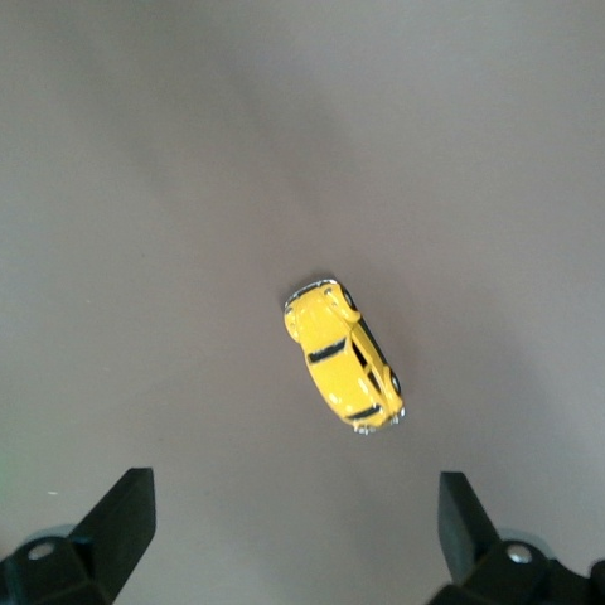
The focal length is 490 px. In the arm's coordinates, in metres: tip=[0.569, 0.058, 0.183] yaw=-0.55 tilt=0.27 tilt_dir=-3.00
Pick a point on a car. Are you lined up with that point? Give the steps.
Car: pixel (343, 358)
Spot straight below the gripper: (370, 316)
Error right in the picture ≈ -0.013 m
Error up in the picture ≈ -0.017 m
Picture right, in the arm's axes = (cos(yaw), sin(yaw)) = (cos(-0.55), sin(-0.55)) = (0.853, -0.523)
Picture up, in the arm's axes = (-sin(yaw), cos(yaw)) = (0.523, 0.853)
Move = error right × picture right + error up × picture up = -0.013 × (0.853, -0.523) + (-0.017) × (0.523, 0.853) = (-0.020, -0.008) m
Goal = tip + move = (0.569, 0.058) + (-0.020, -0.008) = (0.549, 0.050) m
Length of the move = √((-0.020)² + (-0.008)²) = 0.022 m
Lined up (within 0.02 m)? 0.022 ≥ 0.02, so no
